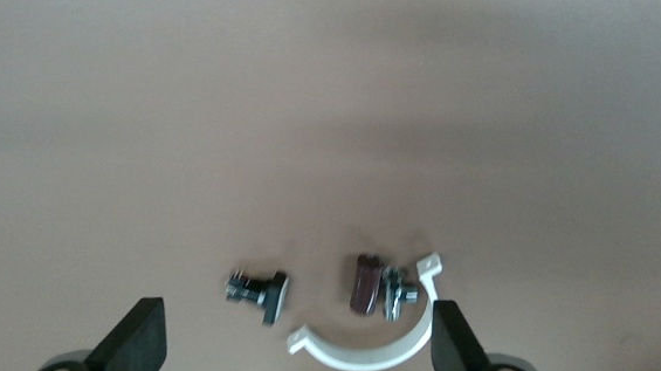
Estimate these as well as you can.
How far is the fingertip position from the white curved strip?
Answer:
Roughly 411 mm
